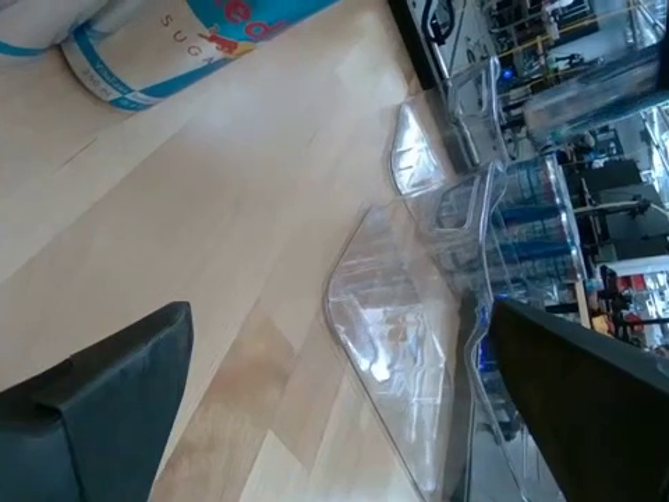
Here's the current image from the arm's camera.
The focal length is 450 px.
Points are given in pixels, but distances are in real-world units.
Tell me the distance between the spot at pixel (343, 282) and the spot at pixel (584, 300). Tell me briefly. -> Best guess: 325.2 centimetres.
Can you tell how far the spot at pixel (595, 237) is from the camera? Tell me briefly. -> Close to 326.6 centimetres.
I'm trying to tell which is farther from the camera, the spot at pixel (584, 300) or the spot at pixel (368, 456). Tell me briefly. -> It's the spot at pixel (584, 300).
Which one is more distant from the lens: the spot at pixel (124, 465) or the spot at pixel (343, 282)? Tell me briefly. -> I'd go with the spot at pixel (343, 282).
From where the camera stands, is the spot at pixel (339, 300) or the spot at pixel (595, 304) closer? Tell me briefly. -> It's the spot at pixel (339, 300).
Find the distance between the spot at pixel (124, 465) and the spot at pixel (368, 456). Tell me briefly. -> Somewhere around 27.3 centimetres.
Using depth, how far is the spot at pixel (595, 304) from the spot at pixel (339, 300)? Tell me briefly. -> Roughly 335.5 centimetres in a straight line.
